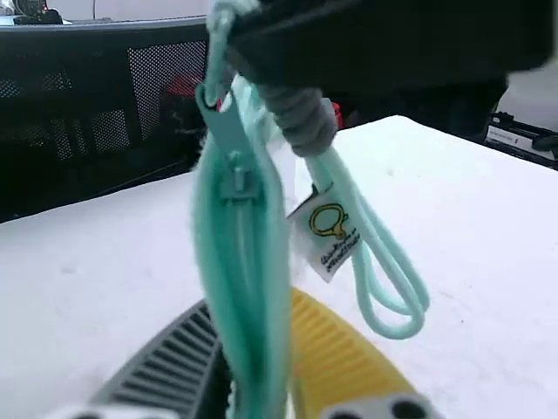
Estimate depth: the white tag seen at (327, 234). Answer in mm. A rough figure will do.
146

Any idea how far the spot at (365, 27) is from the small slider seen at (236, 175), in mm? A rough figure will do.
44

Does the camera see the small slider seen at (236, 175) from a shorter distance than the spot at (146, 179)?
Yes

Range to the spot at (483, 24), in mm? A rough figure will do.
74

